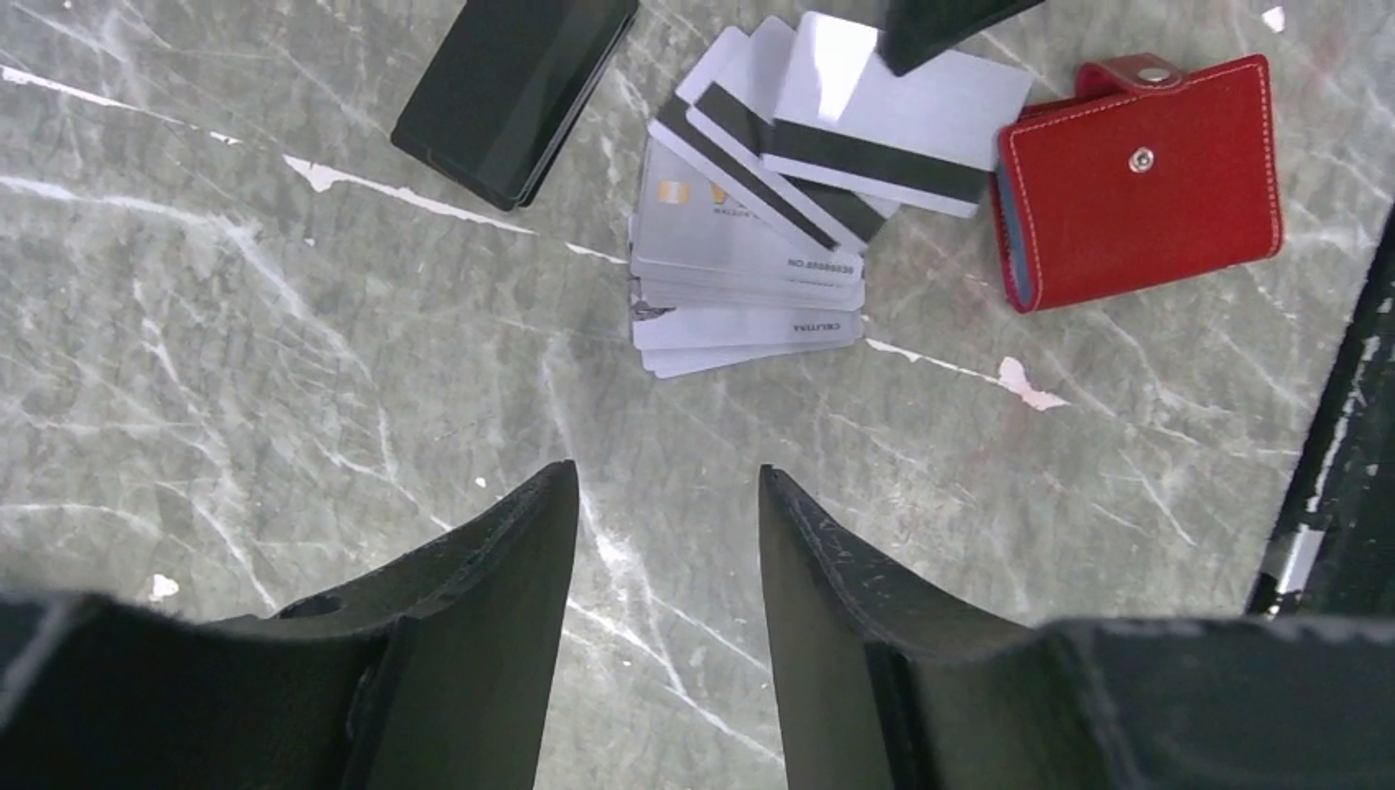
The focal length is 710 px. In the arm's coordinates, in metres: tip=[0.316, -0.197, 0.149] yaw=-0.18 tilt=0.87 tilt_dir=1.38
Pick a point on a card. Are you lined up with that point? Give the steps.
Card: at (884, 135)
Spot straight below the gripper: (678, 435)
Error right in the picture ≈ 0.074 m
Error up in the picture ≈ 0.112 m
Picture right, in the arm's axes = (cos(yaw), sin(yaw)) = (cos(-0.18), sin(-0.18)) = (0.984, -0.179)
Picture up, in the arm's axes = (-sin(yaw), cos(yaw)) = (0.179, 0.984)
Move = error right · picture right + error up · picture up = 0.074 · (0.984, -0.179) + 0.112 · (0.179, 0.984) = (0.093, 0.097) m
Goal = tip + move = (0.316, -0.197) + (0.093, 0.097) = (0.409, -0.100) m
Length of the move = √(0.093² + 0.097²) = 0.134 m
Lined up (within 0.02 m)? 0.134 ≥ 0.02, so no
